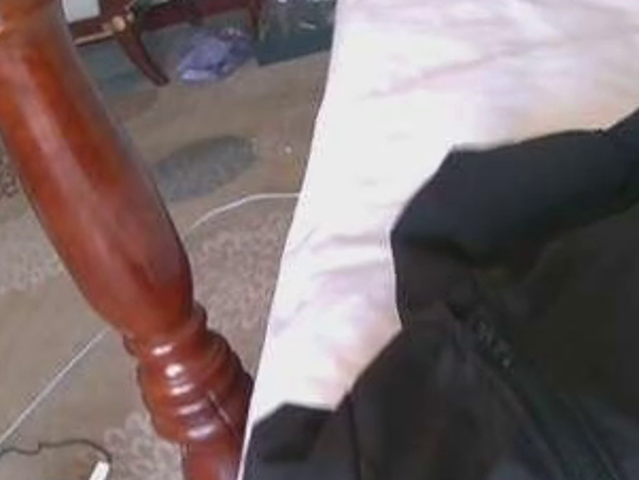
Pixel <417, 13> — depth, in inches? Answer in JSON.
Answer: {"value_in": 38.9}
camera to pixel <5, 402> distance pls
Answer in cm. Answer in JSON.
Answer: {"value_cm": 171.0}
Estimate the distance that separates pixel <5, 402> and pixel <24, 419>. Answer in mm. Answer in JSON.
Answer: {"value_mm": 93}
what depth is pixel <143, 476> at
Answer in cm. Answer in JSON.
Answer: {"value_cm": 141.1}
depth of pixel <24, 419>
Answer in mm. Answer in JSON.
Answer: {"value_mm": 1642}
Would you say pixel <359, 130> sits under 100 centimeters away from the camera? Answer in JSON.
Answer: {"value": true}
